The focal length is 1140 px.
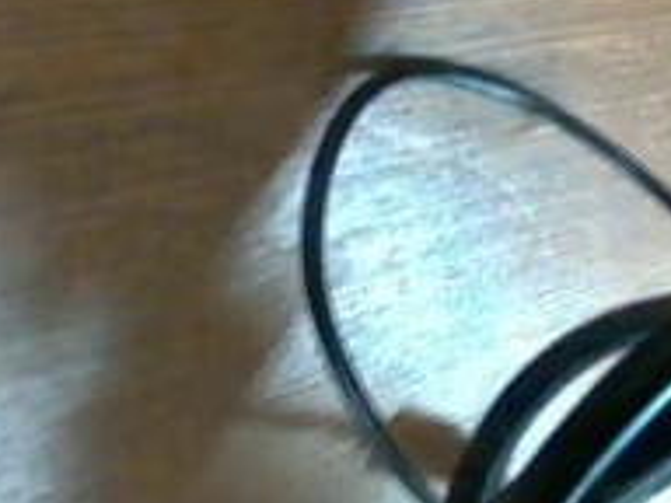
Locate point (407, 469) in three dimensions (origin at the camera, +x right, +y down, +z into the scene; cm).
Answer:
(1.6, 4.6, 24.1)

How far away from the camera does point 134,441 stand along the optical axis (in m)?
0.19

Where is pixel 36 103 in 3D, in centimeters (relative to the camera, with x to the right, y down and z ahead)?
(-4.0, -2.0, 16.1)

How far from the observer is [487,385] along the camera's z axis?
0.819ft

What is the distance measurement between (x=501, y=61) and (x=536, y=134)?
2.1 cm

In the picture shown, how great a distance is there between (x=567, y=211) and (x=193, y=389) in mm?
95

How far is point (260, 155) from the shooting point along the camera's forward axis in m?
0.19

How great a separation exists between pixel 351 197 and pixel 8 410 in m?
0.07

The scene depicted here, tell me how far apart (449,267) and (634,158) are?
59mm

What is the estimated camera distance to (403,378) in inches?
9.06

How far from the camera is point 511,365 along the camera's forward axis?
252 mm

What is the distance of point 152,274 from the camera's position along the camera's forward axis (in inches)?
7.19

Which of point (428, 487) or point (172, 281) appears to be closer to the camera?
point (172, 281)

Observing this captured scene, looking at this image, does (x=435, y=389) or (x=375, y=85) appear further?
(x=435, y=389)

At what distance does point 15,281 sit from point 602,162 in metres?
0.13

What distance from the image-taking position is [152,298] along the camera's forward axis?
184mm

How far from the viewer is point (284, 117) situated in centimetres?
18.8

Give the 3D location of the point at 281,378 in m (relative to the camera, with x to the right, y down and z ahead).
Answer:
(-0.009, 0.023, 0.209)

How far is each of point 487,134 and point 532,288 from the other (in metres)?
0.04

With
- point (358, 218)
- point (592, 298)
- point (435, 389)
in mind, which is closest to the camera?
point (358, 218)

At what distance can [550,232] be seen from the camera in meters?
0.24

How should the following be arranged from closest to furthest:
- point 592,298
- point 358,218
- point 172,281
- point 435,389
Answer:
point 172,281 → point 358,218 → point 435,389 → point 592,298
